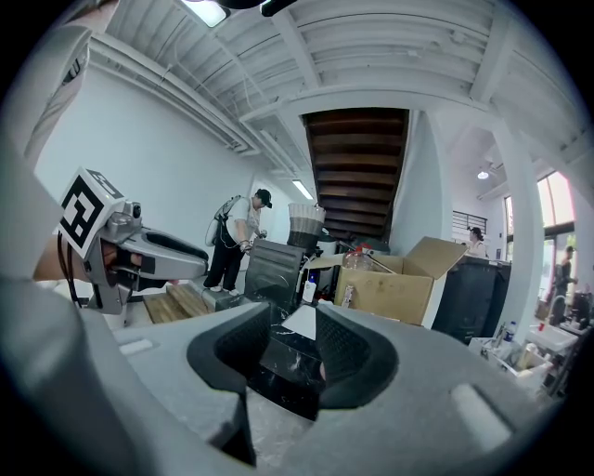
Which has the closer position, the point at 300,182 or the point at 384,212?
the point at 384,212

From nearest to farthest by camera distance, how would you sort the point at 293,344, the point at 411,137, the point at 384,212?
the point at 293,344
the point at 411,137
the point at 384,212

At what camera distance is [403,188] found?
1819 millimetres

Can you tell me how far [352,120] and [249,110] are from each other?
142.8cm

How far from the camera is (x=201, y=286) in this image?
64.60 inches

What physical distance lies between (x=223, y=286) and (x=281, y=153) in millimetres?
2297

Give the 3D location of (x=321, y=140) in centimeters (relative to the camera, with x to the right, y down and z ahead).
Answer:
(36.9, -128.6, 171.3)

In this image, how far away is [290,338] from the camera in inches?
16.50

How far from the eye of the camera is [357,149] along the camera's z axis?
1629 millimetres

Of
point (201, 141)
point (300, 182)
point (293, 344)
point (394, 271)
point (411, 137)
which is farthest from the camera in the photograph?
point (300, 182)

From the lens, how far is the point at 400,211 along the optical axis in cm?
188.7

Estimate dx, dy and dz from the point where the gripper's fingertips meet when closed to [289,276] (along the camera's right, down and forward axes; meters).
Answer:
(-0.038, 0.280, 0.969)

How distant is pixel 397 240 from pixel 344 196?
3.611ft

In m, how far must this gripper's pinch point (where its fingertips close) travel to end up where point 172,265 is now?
0.127

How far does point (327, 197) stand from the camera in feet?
8.249

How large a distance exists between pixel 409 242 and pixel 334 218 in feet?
4.949

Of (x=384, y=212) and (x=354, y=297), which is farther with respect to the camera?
(x=384, y=212)

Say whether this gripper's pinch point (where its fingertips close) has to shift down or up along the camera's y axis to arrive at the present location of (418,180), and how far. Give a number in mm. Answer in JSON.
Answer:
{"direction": "up", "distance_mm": 650}

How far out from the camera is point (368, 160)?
5.427 feet

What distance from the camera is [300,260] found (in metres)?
1.059

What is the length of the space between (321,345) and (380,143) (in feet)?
6.706

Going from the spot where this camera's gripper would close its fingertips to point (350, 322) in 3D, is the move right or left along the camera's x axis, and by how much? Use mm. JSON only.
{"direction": "right", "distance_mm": 41}

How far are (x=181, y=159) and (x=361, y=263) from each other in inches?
97.88

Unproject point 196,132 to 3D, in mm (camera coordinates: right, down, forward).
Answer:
(-1459, -1505, 1551)

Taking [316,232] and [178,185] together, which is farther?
[178,185]

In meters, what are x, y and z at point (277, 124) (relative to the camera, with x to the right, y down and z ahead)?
(-0.271, -1.677, 1.814)

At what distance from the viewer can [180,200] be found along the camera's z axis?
1619 mm
